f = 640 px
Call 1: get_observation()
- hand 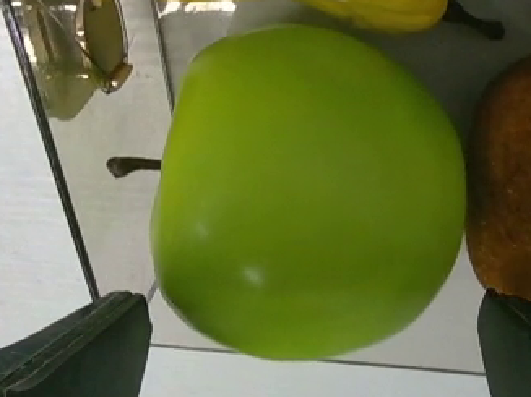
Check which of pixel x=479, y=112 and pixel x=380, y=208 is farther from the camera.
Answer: Pixel x=479, y=112
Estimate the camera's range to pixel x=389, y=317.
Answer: 135 mm
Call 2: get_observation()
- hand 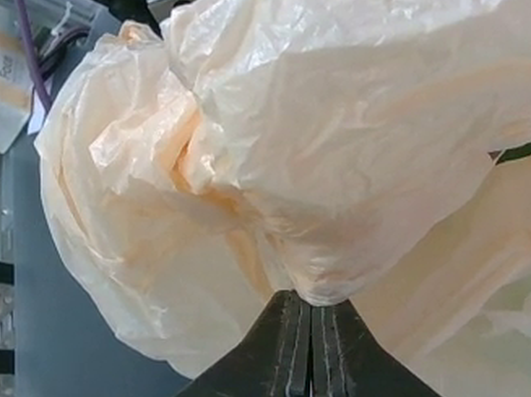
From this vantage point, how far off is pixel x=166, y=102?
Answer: 126 mm
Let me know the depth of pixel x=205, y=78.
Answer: 101 mm
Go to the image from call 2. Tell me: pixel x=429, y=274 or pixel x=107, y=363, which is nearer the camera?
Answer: Pixel x=429, y=274
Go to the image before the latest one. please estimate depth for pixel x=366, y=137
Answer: 126 mm
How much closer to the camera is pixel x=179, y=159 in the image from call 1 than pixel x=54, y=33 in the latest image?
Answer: 723 mm
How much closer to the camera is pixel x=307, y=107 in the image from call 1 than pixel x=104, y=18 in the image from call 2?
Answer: 672 mm
